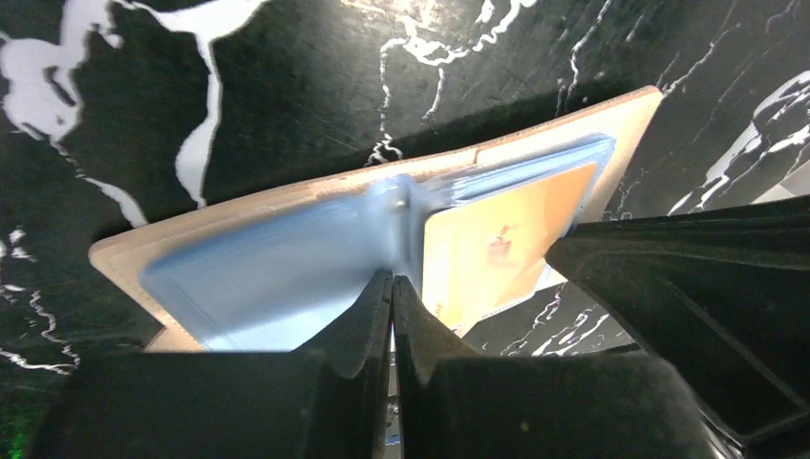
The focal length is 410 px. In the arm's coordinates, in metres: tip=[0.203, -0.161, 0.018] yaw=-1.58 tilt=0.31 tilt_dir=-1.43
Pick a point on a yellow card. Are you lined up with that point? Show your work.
Yellow card: at (490, 236)
Going straight down, the gripper lands at: (387, 274)
Offset right in the image ≈ 0.032 m
Offset up in the image ≈ 0.021 m
Image right, in the arm's axes = (cos(yaw), sin(yaw)) = (cos(-1.58), sin(-1.58)) = (-0.009, -1.000)
Image up, in the arm's axes = (-sin(yaw), cos(yaw)) = (1.000, -0.009)
Move = offset right × image right + offset up × image up = 0.032 × (-0.009, -1.000) + 0.021 × (1.000, -0.009) = (0.021, -0.032) m
New position = tip + move = (0.203, -0.161) + (0.021, -0.032) = (0.224, -0.193) m
Distance to move = √(0.021² + (-0.032)²) = 0.038 m
Lined up (within 0.02 m)? 0.038 ≥ 0.02, so no
